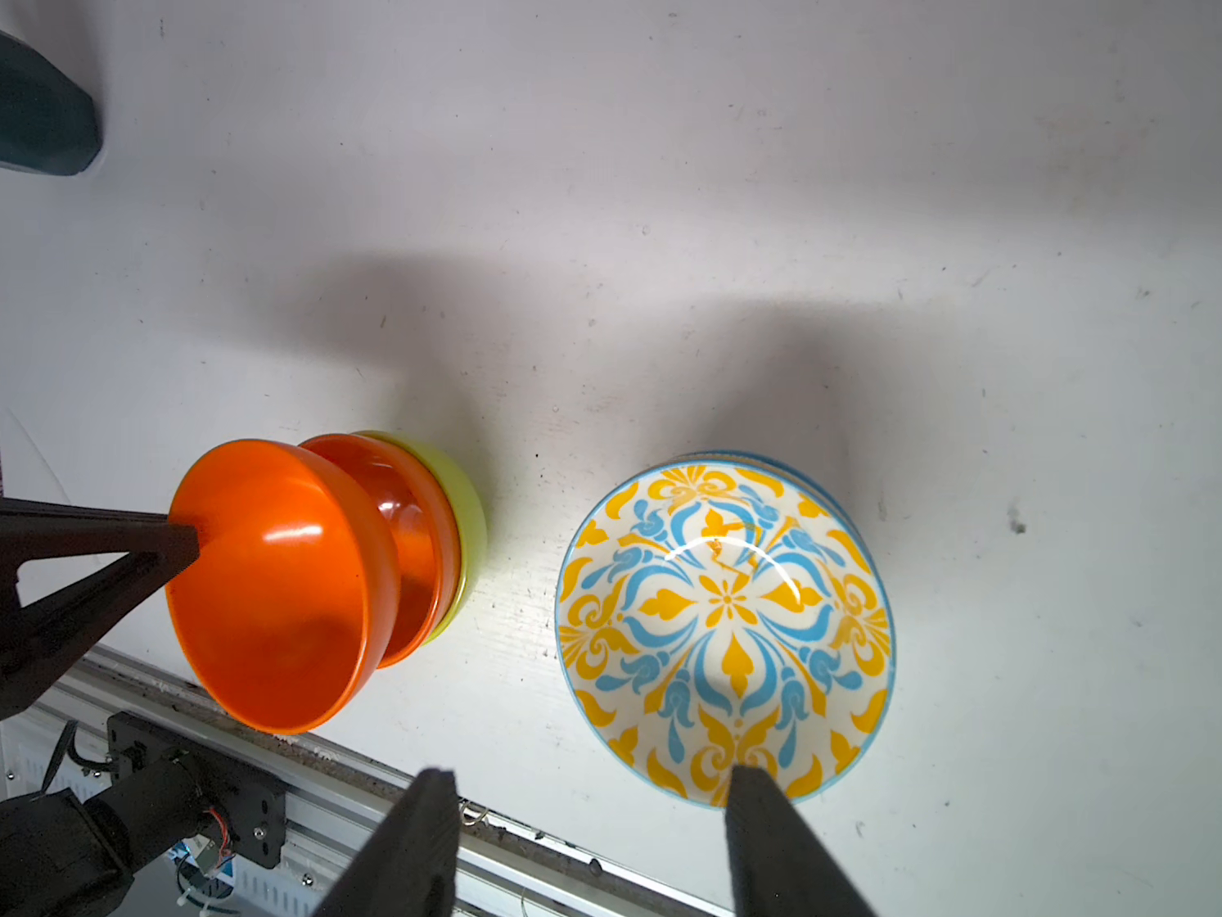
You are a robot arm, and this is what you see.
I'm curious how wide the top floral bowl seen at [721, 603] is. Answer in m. 0.120
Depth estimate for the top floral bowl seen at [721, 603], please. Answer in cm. 24.1
